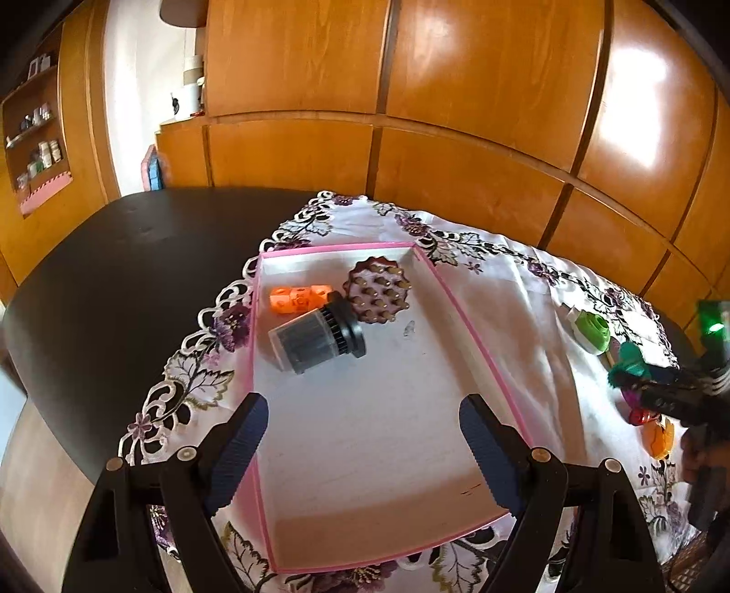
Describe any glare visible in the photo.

Bright glare on the wood panels

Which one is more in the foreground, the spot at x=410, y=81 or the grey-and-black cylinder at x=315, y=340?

The grey-and-black cylinder at x=315, y=340.

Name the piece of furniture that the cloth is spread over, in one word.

Table

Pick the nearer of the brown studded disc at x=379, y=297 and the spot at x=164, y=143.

The brown studded disc at x=379, y=297.

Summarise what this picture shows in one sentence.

Two dark gripper fingers reach over a white, pink-edged tray holding a grey-and-black container, an orange item and a brown studded disc, with more colourful items to the right on a floral-edged cloth.

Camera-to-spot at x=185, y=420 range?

0.183 m.

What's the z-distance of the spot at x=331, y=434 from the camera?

0.192 m.

